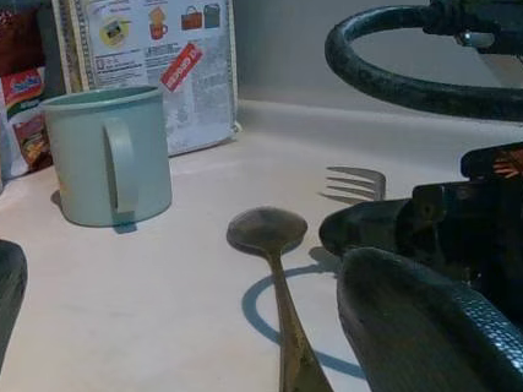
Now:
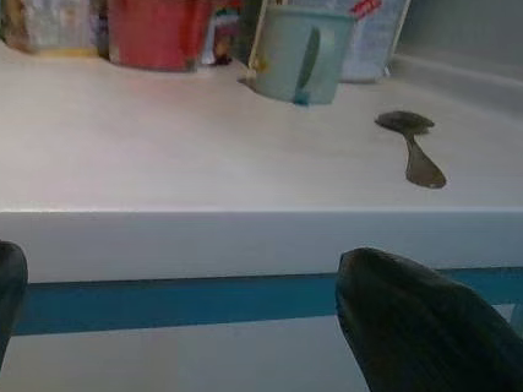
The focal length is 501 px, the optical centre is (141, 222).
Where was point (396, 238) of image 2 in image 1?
out of view
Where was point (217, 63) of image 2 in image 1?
[33, 169]
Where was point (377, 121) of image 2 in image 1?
[231, 238]
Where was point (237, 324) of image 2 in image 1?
out of view
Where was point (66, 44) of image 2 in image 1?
out of view
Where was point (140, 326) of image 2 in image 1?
out of view
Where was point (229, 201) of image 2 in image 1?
out of view
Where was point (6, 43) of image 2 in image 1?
out of view
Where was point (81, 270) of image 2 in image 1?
out of view
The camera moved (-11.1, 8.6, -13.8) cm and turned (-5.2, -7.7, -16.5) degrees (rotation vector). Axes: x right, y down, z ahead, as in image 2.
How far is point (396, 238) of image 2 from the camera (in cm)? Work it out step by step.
In image 1: out of view, so can't triangulate
Depth ≈ 24.8 cm
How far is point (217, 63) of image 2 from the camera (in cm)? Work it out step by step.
In image 1: (33, 169)
Lens distortion: small
With the camera's turn undone = (33, 169) rotated by (5.2, 7.7, 16.5) degrees = (126, 105)
Shift in x = 126 - 217 = -91 px
Pixels from centre = 126 - 141 = -15 px
Depth = (focal length * move right - pixels from centre * move ahead) / shift = (501 * (-11.1) - (-15) * (-13.8)) / (-91) = (-5561.1 - 207) / (-91) = -5768.1 / (-91) = 63.4 cm
